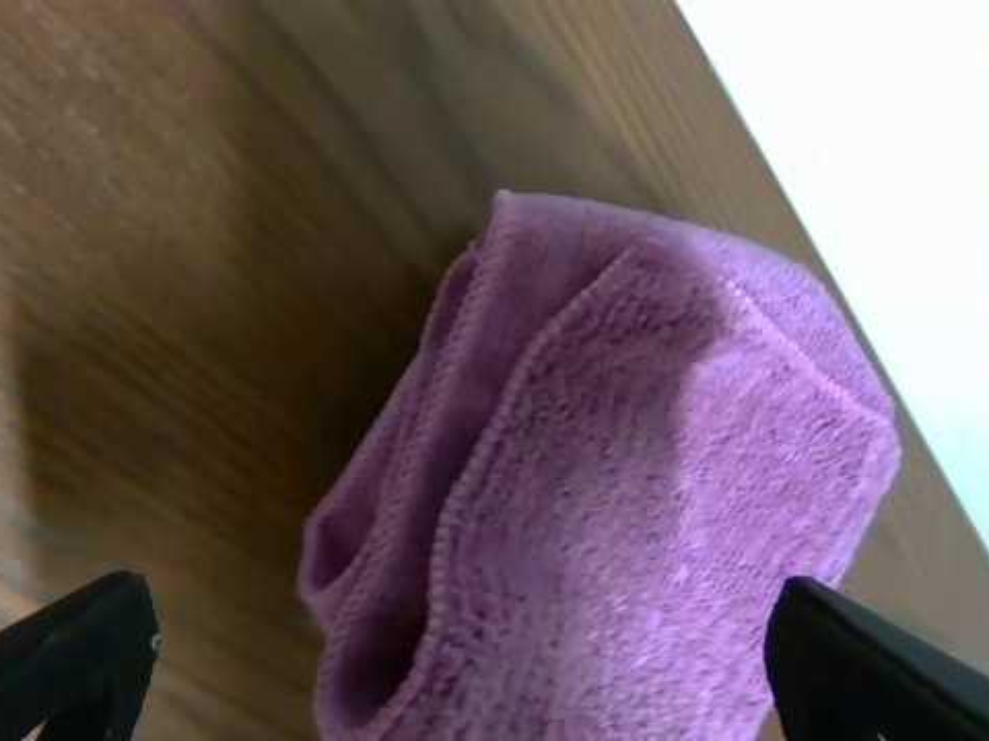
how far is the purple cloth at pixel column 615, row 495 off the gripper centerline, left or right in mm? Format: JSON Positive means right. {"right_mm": 36}
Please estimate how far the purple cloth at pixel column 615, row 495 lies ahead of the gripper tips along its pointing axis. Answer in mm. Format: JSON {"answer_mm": 49}
